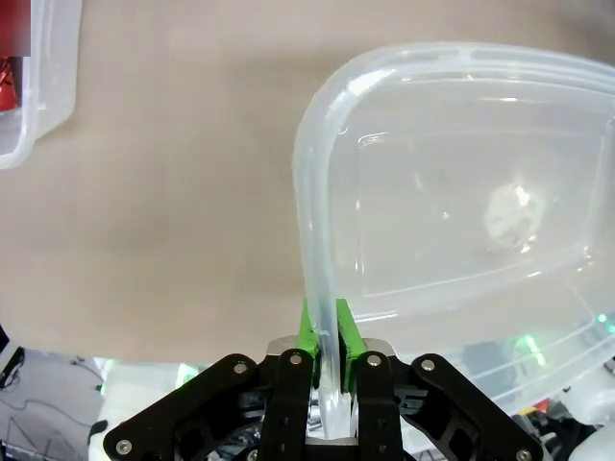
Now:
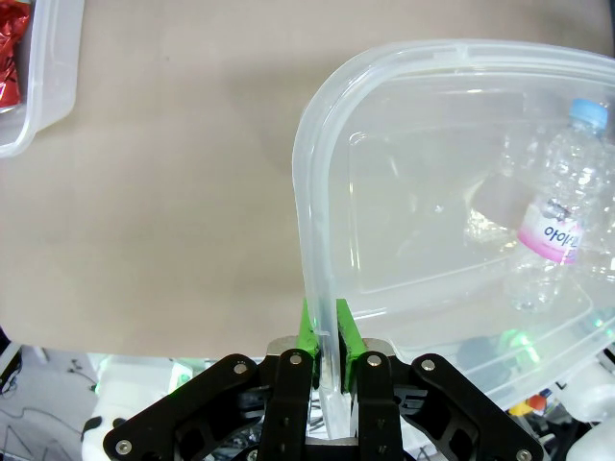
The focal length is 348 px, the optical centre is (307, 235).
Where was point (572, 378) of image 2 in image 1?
[577, 381]
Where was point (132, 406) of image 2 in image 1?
[136, 408]
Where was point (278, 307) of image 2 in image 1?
[287, 314]
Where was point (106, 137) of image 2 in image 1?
[108, 142]
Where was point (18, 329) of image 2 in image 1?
[22, 334]
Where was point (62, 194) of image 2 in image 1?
[64, 200]
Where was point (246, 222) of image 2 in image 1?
[255, 229]
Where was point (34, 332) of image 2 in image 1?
[37, 337]
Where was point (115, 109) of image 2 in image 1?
[117, 113]
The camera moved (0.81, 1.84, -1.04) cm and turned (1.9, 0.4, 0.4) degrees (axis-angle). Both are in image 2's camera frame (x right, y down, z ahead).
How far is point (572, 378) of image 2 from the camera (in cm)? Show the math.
Match in image 1: (577, 381)
Lens distortion: too large to triangulate
Depth by eye ≈ 46.8 cm
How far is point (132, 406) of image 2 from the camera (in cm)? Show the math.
Match in image 1: (136, 408)
Lens distortion: too large to triangulate
Depth by eye ≈ 43.5 cm
